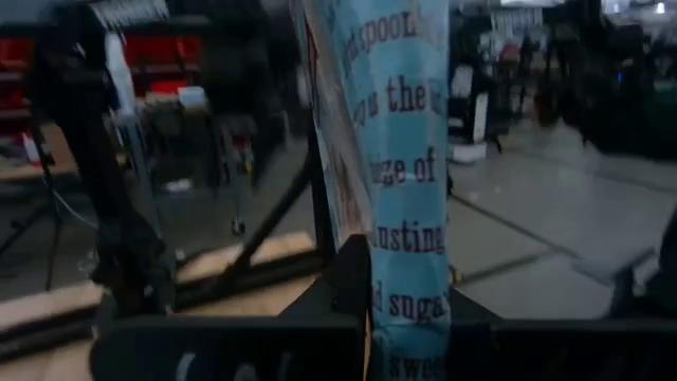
- Hey, which is nearer the camera, the spot at <48, 249> or the spot at <390, 220>?
- Closer: the spot at <390, 220>
- What's the difference between how far the spot at <255, 202> is and how far the spot at <138, 239> is from the camera? No need to be exact.
- By about 2.6 m.
- Can you tell me which is farther away, the spot at <562, 142> or the spot at <621, 249>?
- It would be the spot at <562, 142>.
